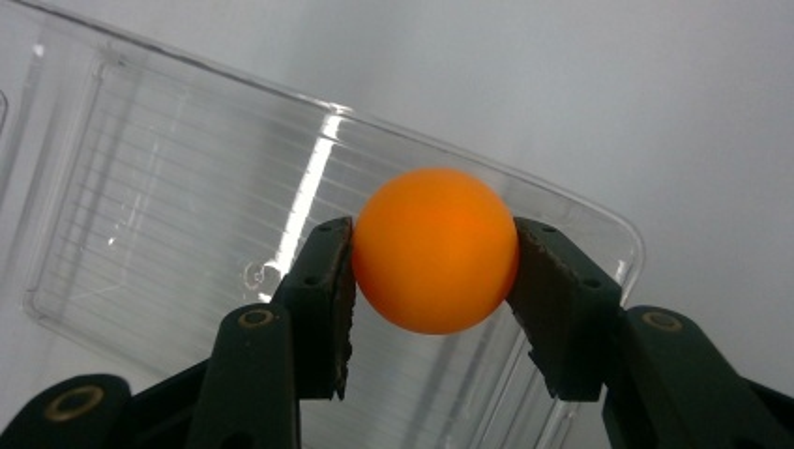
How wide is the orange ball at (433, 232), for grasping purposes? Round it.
3 cm
